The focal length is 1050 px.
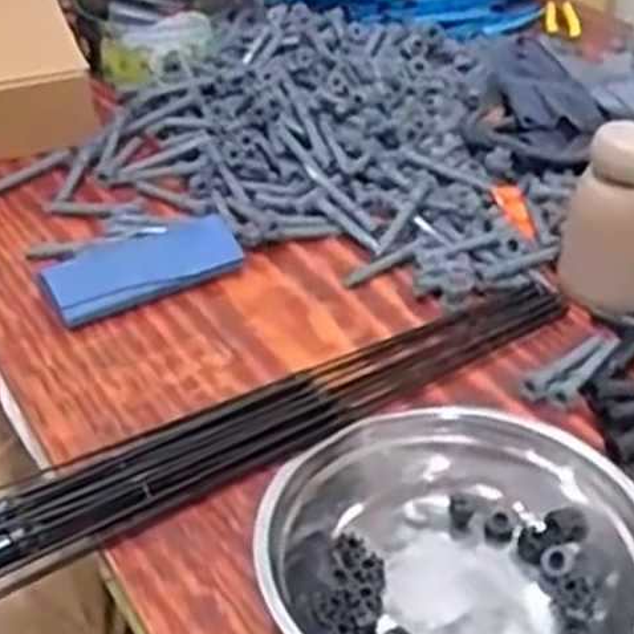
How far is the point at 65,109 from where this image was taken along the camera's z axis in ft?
3.43

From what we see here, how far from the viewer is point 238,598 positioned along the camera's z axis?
626 millimetres

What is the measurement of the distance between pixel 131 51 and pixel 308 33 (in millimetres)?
198

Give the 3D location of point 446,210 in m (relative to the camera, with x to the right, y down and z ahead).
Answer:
(0.114, -0.094, 0.927)

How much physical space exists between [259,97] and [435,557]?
0.53m

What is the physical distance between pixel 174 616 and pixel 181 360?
0.770 feet

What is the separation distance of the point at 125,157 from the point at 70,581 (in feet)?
1.34

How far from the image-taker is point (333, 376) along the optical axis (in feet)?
2.50

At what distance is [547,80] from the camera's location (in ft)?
3.36

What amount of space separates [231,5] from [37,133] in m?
0.29

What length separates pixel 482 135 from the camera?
1015 mm

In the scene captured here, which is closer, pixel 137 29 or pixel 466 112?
pixel 466 112

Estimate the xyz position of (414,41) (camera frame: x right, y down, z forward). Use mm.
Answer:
(107, -302, 1152)

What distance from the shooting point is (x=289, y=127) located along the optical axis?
3.324 feet

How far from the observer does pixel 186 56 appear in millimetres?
1147

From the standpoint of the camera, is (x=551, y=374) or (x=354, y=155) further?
(x=354, y=155)

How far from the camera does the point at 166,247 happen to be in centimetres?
88.8

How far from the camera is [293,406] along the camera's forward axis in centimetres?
72.5

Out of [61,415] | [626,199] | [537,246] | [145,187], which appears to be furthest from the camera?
[145,187]

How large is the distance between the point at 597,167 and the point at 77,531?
0.46 m

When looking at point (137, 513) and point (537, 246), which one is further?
point (537, 246)

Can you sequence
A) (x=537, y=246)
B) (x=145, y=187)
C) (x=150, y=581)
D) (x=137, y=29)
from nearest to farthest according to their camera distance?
(x=150, y=581) → (x=537, y=246) → (x=145, y=187) → (x=137, y=29)

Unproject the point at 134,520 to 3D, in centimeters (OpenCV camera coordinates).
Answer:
(-11.5, 12.8, 66.2)
